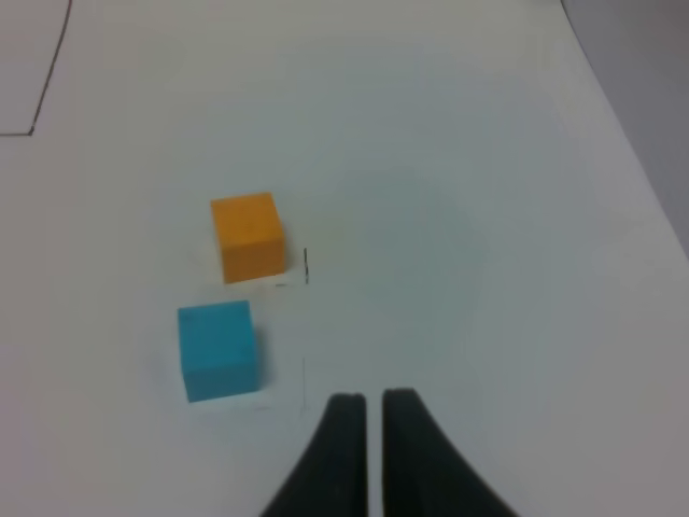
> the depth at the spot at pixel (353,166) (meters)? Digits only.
0.506
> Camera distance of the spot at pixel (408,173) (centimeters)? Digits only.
50.5
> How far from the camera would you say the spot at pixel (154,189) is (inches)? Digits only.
18.8
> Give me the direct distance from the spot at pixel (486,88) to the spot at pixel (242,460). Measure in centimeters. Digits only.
39.0
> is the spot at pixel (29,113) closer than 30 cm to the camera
No.
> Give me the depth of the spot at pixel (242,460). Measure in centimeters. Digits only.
35.5
